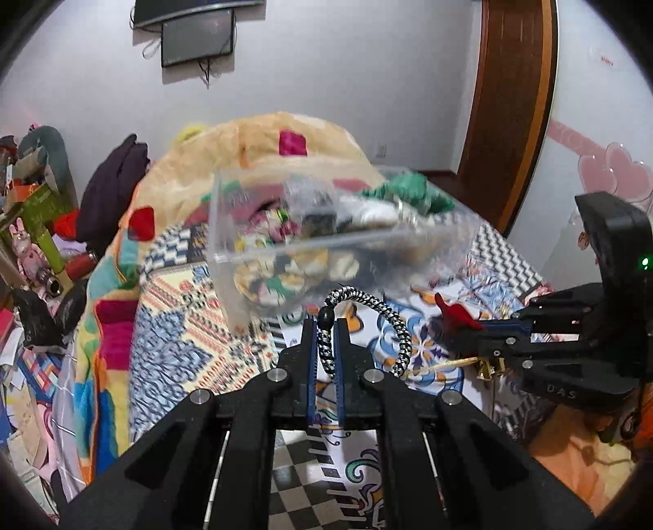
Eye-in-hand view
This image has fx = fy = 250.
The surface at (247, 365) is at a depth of 167mm.
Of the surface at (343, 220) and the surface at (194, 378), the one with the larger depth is the surface at (343, 220).
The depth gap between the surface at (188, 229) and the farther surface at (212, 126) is 896mm.
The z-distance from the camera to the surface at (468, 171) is 1927mm.
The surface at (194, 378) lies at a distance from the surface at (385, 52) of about 1895mm.
